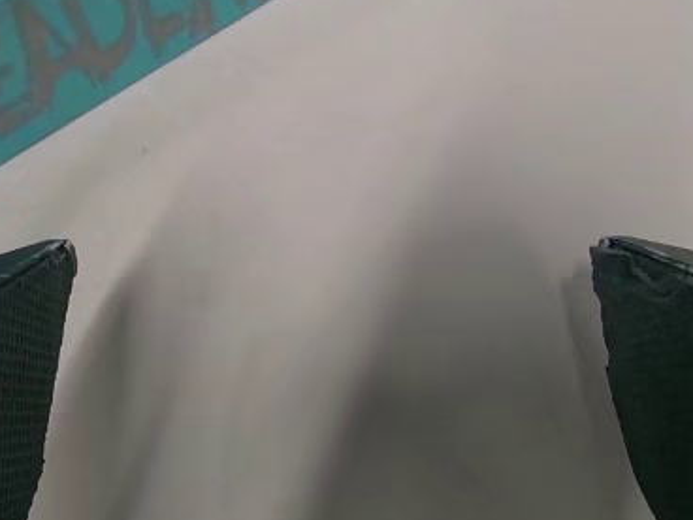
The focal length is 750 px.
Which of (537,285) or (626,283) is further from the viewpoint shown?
(537,285)

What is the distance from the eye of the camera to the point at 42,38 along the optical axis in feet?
0.435

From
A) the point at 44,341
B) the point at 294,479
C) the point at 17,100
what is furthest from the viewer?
the point at 17,100

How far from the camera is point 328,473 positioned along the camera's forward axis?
107mm

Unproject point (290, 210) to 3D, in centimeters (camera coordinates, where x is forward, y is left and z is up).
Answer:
(13.1, 1.0, 0.9)

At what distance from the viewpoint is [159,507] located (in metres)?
0.106

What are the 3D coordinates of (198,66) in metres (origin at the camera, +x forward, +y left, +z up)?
(0.153, 0.031, 0.041)

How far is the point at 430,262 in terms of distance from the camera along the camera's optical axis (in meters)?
0.123

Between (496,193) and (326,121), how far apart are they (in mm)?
35

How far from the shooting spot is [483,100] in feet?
0.459

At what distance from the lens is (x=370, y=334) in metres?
0.117

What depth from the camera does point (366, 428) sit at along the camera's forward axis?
11.0 cm

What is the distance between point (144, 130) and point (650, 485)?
0.105 metres

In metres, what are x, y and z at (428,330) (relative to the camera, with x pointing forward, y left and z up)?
(0.116, -0.012, -0.010)

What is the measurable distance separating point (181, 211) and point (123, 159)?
0.064ft

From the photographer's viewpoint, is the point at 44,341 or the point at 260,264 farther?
the point at 260,264

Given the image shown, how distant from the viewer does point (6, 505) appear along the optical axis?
74 mm

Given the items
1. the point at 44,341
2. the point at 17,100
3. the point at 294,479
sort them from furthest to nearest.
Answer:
the point at 17,100 > the point at 294,479 > the point at 44,341

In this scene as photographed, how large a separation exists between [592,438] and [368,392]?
3.0 centimetres

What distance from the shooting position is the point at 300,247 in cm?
12.6

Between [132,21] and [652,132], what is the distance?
0.326ft

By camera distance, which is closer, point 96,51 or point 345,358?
point 345,358
